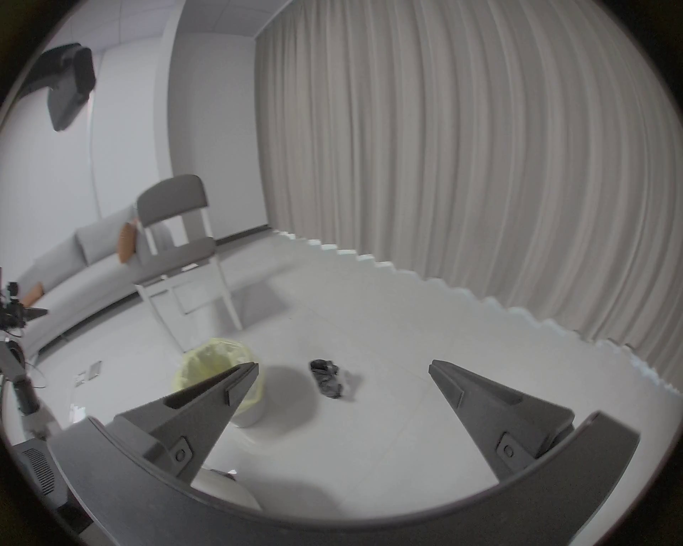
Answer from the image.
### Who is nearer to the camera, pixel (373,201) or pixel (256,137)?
pixel (373,201)

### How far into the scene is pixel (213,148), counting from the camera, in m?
1.628 m

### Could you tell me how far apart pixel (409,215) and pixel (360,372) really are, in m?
0.946 m

